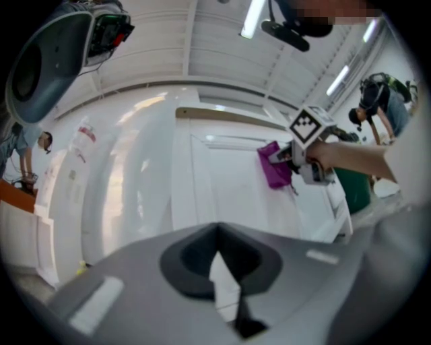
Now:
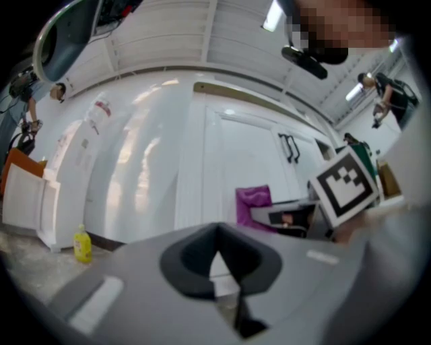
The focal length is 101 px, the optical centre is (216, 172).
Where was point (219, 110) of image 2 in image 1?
[205, 137]
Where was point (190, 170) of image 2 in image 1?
[184, 215]
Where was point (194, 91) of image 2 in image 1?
[177, 118]
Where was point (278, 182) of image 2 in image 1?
[272, 207]
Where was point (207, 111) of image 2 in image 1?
[192, 141]
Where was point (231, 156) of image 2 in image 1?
[222, 191]
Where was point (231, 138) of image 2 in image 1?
[221, 170]
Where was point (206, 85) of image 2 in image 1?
[189, 110]
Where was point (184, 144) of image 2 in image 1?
[172, 186]
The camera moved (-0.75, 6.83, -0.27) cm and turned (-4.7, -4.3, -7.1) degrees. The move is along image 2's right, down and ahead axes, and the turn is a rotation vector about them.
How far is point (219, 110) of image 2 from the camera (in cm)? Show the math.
Same point in image 1: (205, 137)
Lens distortion: too large to triangulate
Estimated depth ≈ 30.3 cm
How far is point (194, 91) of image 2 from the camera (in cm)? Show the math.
Same point in image 1: (177, 118)
Lens distortion: too large to triangulate
Estimated depth ≈ 31.9 cm
